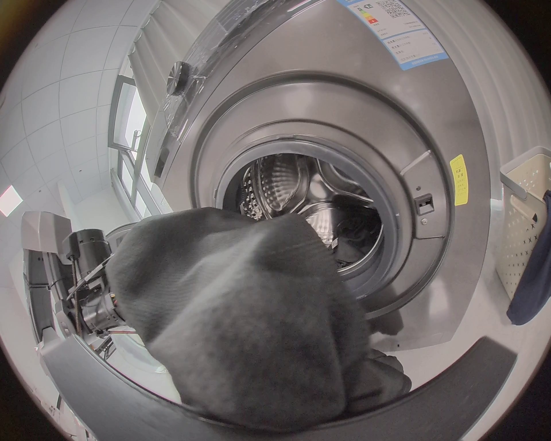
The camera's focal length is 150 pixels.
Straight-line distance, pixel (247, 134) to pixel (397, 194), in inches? 7.8 inches.
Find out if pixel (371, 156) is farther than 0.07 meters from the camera Yes.
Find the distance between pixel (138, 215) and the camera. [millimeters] 2447 millimeters.
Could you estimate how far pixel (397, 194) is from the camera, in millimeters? 136 millimeters.
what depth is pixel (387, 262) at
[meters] 0.175 meters.
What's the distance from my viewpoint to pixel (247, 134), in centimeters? 18.2 centimeters.
